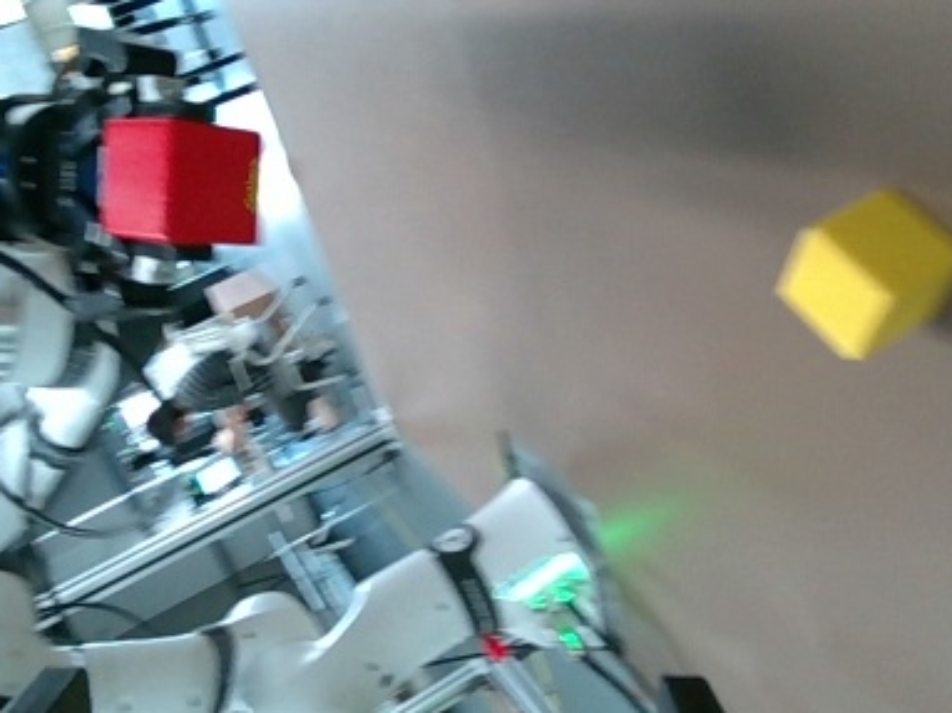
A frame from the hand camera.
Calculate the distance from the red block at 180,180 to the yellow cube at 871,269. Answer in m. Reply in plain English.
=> From the red block at 180,180 to the yellow cube at 871,269 it is 0.287 meters.
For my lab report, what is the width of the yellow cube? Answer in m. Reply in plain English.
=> The yellow cube is approximately 0.067 meters in width.
